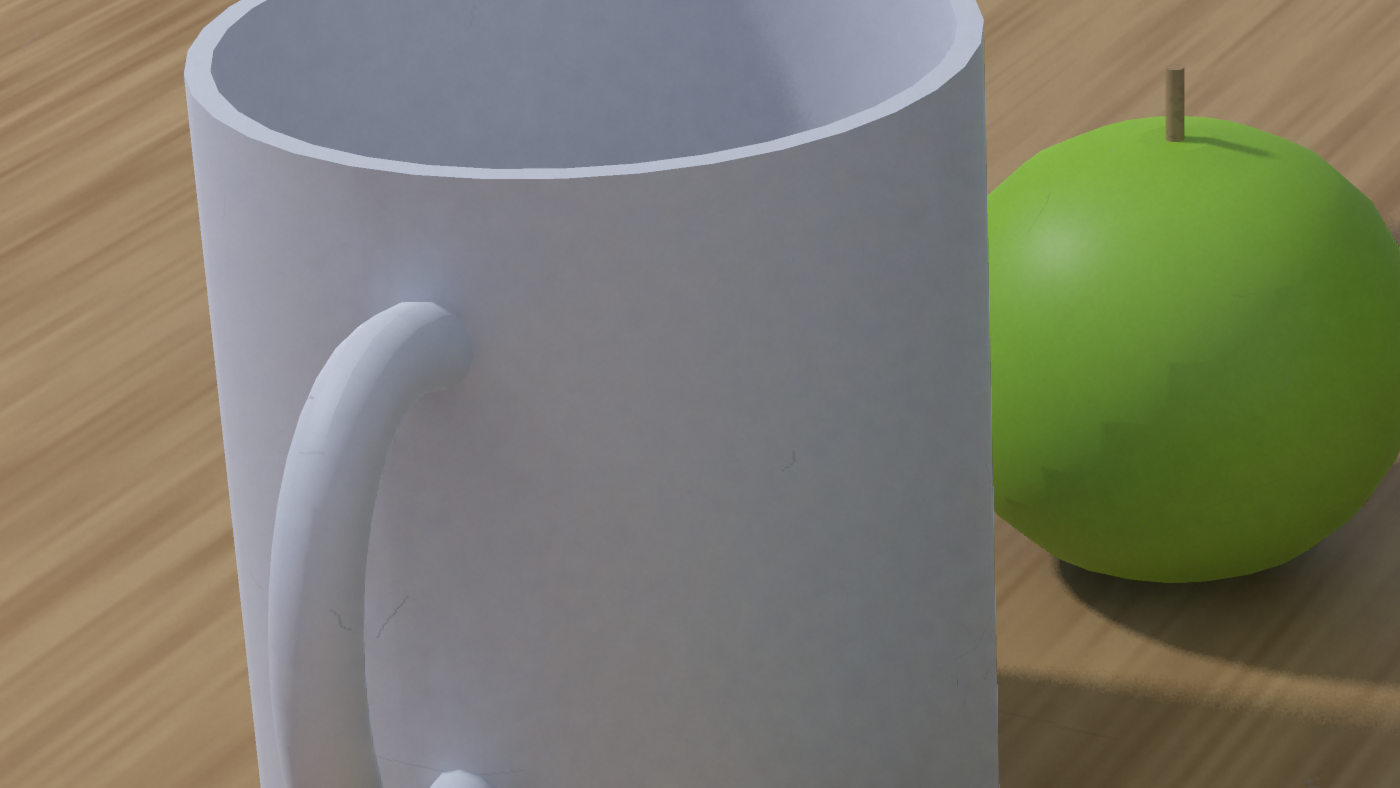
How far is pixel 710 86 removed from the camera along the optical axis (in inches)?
19.64

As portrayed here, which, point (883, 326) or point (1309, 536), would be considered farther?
point (1309, 536)

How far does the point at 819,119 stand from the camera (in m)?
0.493

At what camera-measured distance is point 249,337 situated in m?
0.442

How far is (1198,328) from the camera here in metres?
0.507

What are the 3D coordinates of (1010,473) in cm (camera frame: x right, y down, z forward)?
(4.1, 1.1, 52.4)

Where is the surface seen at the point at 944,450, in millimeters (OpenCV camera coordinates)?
(28, 6, 448)

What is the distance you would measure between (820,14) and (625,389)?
8.3 centimetres

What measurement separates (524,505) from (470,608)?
0.049 feet

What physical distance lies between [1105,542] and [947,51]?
0.089 metres

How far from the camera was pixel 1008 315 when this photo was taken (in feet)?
1.700

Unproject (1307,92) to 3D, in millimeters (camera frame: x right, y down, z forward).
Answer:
(111, -55, 720)

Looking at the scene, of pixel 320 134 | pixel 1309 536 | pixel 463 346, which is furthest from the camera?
pixel 1309 536

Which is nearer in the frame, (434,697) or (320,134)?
(434,697)

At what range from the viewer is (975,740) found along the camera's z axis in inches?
18.53

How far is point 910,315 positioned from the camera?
1.431ft

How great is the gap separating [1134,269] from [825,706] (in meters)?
0.093

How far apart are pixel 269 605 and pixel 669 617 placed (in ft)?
0.168

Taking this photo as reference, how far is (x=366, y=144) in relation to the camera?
0.492 meters

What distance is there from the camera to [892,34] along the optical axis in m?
0.477

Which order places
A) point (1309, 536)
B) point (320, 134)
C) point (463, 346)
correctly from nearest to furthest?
point (463, 346) → point (320, 134) → point (1309, 536)
